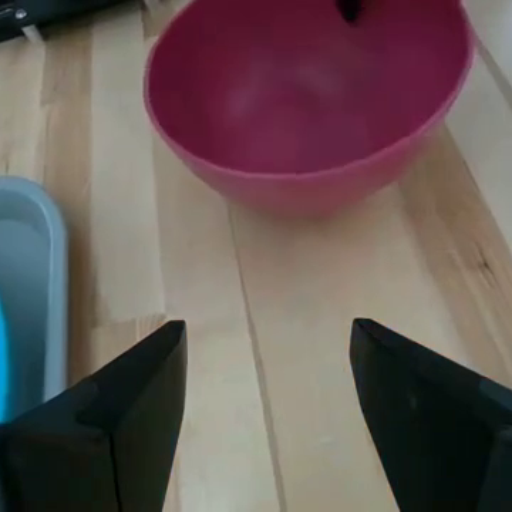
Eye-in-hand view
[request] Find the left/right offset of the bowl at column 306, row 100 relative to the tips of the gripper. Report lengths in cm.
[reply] right by 3.6 centimetres
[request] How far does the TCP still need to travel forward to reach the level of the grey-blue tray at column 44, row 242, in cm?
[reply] around 17.6 centimetres
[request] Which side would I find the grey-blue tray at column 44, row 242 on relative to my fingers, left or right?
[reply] left
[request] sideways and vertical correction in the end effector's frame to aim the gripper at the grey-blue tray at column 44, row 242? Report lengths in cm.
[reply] left by 12.6 centimetres, down by 3.2 centimetres
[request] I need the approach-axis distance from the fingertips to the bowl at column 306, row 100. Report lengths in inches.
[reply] around 8.0 inches
